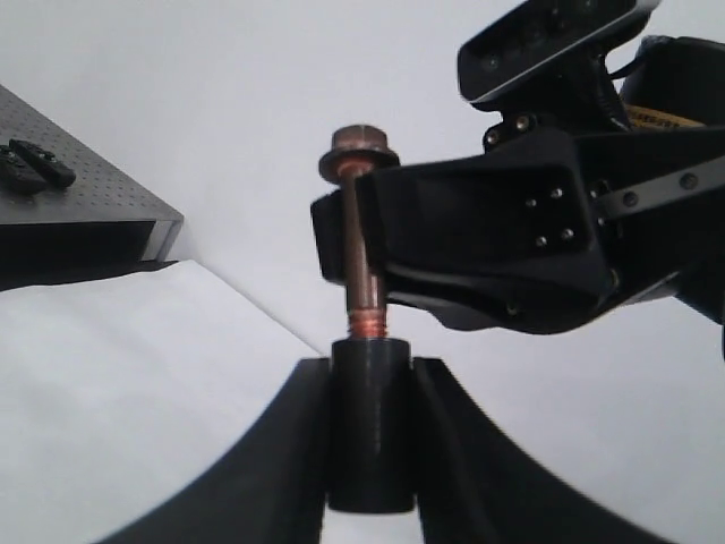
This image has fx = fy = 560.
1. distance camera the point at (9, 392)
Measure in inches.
18.9 in.
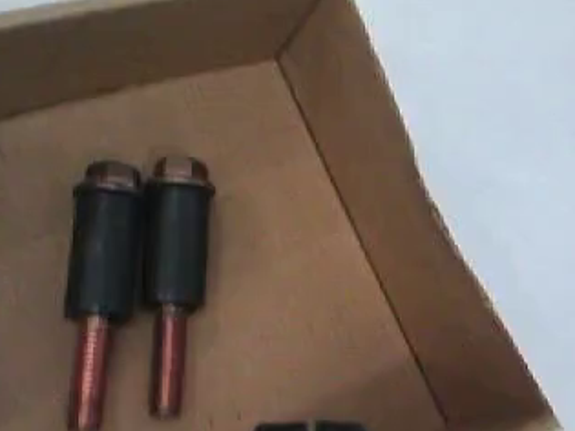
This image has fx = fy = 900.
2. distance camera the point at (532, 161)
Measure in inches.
12.9 in.
